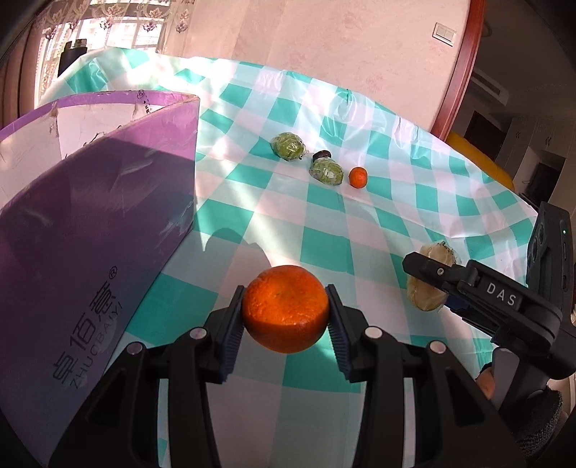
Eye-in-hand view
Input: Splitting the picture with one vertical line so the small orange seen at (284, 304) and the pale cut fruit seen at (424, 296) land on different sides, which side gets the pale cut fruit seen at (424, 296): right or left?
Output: Right
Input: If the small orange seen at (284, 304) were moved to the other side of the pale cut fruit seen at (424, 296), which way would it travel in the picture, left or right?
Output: Right
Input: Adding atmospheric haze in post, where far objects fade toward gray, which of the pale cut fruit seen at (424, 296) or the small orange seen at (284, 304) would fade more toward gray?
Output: The pale cut fruit
